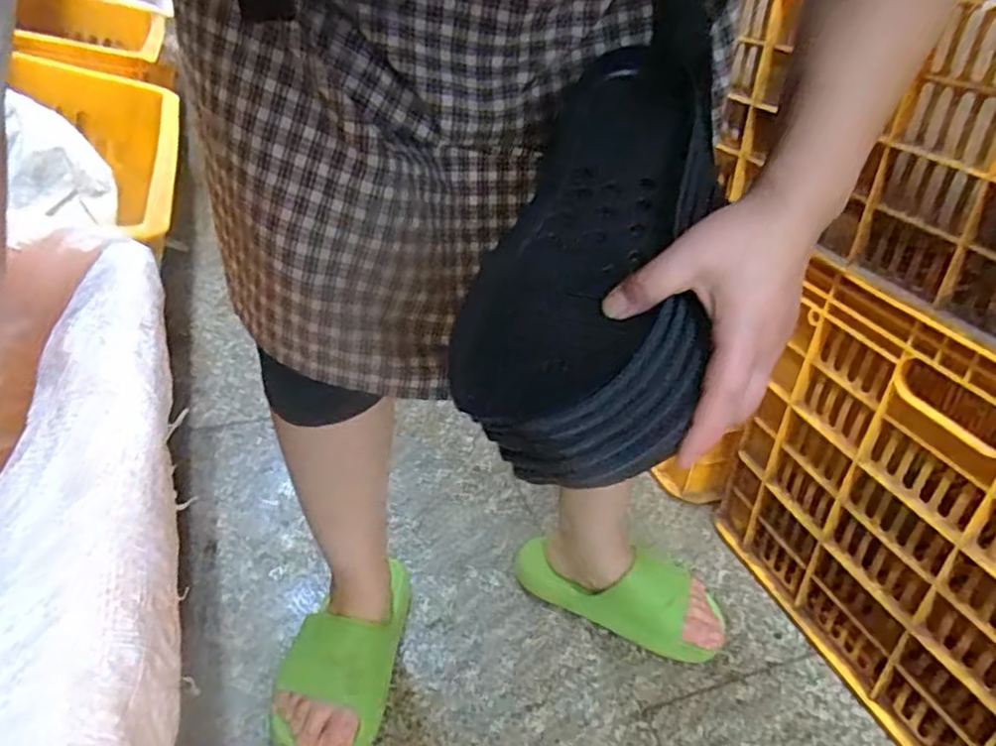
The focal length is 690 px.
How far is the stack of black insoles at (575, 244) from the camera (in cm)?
38.6
